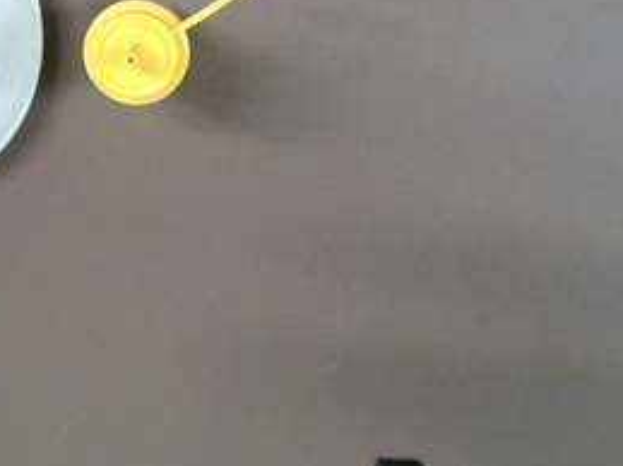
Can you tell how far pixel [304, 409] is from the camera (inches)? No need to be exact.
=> Approx. 24 in
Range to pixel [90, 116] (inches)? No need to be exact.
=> Approx. 22 in
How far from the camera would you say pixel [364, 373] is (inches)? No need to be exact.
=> Approx. 24 in
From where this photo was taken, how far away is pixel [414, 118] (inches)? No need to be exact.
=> Approx. 23 in
